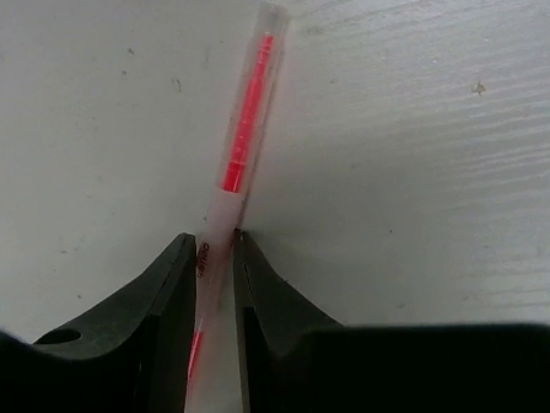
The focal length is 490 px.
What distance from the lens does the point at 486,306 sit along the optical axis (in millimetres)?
143

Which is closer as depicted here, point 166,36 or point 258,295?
point 258,295

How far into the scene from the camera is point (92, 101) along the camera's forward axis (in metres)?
0.155

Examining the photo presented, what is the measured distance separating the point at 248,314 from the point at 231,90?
79 millimetres

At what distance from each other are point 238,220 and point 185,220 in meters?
0.018

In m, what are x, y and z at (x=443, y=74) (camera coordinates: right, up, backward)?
(0.044, 0.035, -0.130)

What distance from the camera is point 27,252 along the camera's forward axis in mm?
176

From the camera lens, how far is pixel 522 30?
0.124 metres

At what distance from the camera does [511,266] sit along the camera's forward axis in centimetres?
13.9

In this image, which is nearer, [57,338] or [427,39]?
[57,338]

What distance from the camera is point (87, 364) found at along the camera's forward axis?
4.1cm

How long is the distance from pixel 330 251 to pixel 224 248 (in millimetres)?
34

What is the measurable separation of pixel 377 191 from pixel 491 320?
4.8 cm

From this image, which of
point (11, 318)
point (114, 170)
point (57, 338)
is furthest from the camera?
point (11, 318)

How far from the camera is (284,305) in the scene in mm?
89

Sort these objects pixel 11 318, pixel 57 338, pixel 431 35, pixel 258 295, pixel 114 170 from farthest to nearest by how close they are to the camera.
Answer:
1. pixel 11 318
2. pixel 114 170
3. pixel 431 35
4. pixel 258 295
5. pixel 57 338

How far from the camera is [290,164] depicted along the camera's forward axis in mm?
145

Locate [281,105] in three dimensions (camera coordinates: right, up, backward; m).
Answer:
(0.002, 0.030, -0.142)

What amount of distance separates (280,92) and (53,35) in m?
0.080

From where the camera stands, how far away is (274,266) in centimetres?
15.4

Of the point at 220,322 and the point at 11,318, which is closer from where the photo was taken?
the point at 220,322

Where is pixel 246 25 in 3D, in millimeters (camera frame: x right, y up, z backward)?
(-8, 53, -138)
